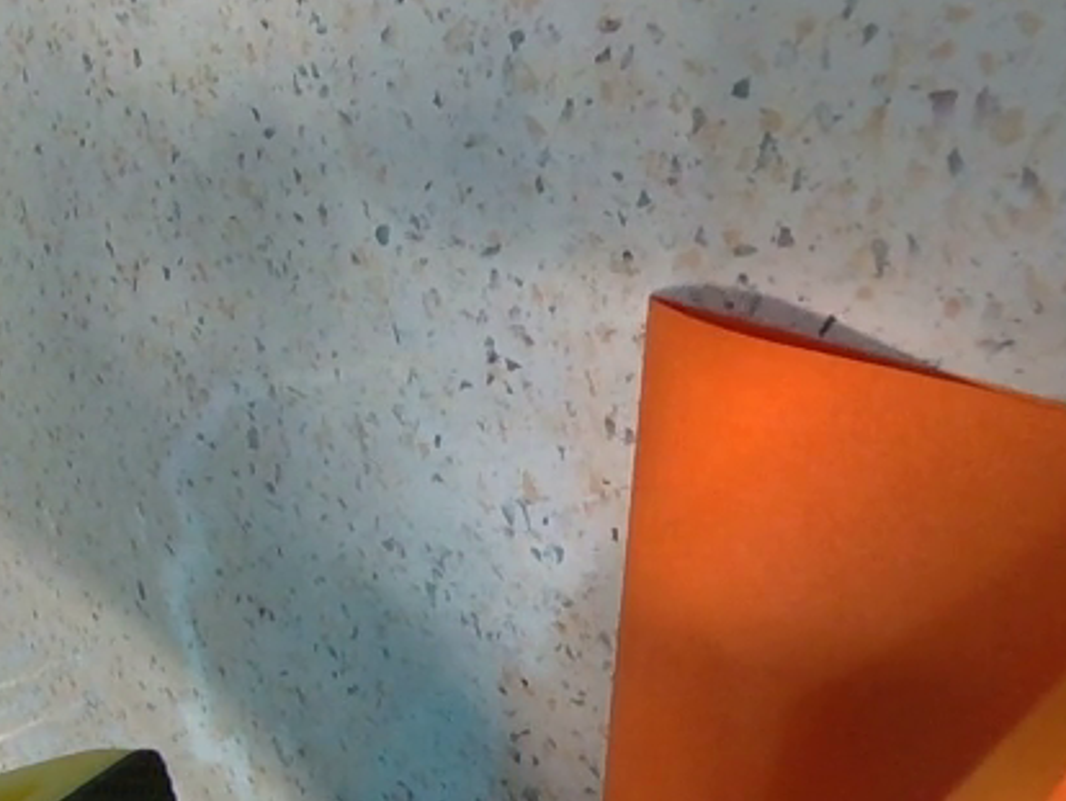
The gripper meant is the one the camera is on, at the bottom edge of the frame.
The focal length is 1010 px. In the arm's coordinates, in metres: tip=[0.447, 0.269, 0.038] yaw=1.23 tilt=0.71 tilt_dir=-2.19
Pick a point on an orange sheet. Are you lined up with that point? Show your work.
Orange sheet: at (930, 606)
Spot straight below the gripper: (817, 678)
Offset right in the image ≈ 0.012 m
Offset up in the image ≈ 0.013 m
Image right, in the arm's axes = (cos(yaw), sin(yaw)) = (cos(1.23), sin(1.23)) = (0.334, 0.942)
Image up, in the arm's axes = (-sin(yaw), cos(yaw)) = (-0.942, 0.334)
Move = offset right · image right + offset up · image up = 0.012 · (0.334, 0.942) + 0.013 · (-0.942, 0.334) = (-0.008, 0.016) m
Target = tip + move = (0.447, 0.269) + (-0.008, 0.016) = (0.439, 0.285) m
Length of the move = √((-0.008)² + 0.016²) = 0.018 m
Lined up (within 0.02 m)? 0.018 < 0.02, so yes
